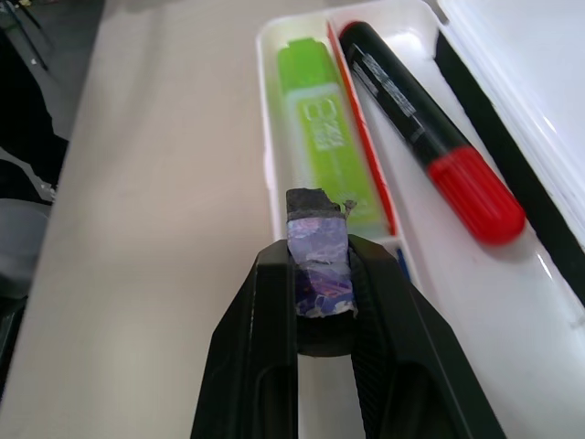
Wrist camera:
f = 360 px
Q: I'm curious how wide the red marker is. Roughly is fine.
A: 19 millimeters
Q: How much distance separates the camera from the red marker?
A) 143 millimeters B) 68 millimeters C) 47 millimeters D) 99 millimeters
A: A)
